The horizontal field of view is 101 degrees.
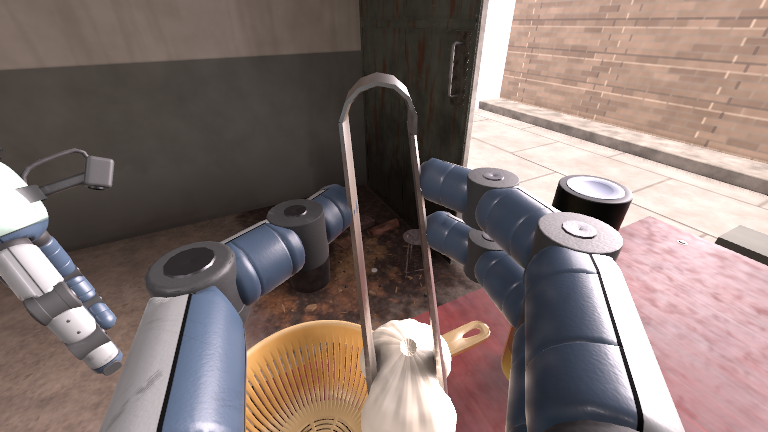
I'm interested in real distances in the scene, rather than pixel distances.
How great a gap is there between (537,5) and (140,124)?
502.6 cm

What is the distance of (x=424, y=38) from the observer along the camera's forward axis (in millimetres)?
1631

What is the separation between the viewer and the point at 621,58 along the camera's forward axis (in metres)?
3.73

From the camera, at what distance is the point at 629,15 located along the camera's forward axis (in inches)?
140.17

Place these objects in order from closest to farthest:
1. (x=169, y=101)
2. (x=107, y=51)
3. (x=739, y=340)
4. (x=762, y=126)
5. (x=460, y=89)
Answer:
(x=739, y=340), (x=460, y=89), (x=107, y=51), (x=169, y=101), (x=762, y=126)

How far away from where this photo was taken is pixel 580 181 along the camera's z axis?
317 mm

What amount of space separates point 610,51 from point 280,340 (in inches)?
193.61

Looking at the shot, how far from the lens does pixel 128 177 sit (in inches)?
82.12

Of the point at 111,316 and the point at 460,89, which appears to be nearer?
the point at 111,316

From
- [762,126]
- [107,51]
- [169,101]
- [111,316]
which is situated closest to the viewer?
[111,316]

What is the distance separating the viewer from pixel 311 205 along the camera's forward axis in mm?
109

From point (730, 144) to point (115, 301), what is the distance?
514.5 cm

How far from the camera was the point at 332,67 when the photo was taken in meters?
2.35

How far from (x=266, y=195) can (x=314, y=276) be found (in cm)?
113.7

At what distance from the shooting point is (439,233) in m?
0.12

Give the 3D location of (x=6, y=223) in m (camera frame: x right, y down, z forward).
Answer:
(-0.240, 0.005, 0.203)

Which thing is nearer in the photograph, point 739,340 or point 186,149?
point 739,340

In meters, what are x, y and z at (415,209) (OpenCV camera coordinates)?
(0.214, -0.044, 2.173)

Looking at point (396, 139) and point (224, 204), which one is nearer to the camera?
point (396, 139)

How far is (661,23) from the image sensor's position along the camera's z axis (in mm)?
3333

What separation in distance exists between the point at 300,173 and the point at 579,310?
2.68 metres

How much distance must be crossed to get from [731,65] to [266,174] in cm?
430.3

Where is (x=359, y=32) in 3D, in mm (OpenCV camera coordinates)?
(-178, -1332, 2319)
